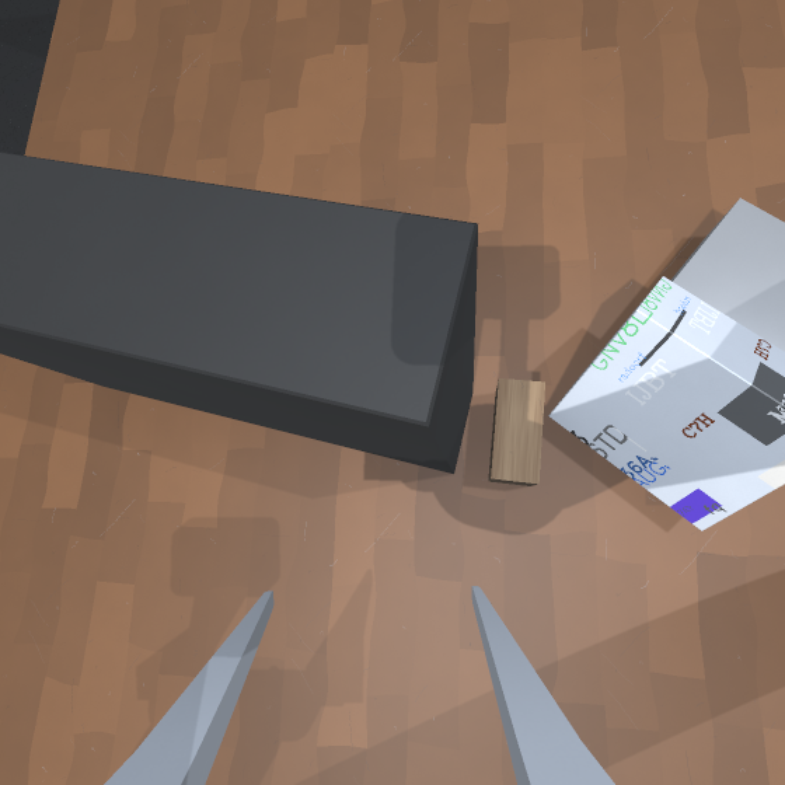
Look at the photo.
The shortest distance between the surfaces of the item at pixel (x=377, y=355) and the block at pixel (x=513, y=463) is 1.4 cm.
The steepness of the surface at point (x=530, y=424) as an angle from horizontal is 0 deg.
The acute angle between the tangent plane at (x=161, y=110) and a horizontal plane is 0 deg.
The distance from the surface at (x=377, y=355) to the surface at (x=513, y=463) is 16.5 cm.
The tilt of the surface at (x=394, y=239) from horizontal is 0 deg.
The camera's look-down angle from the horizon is 75 deg.
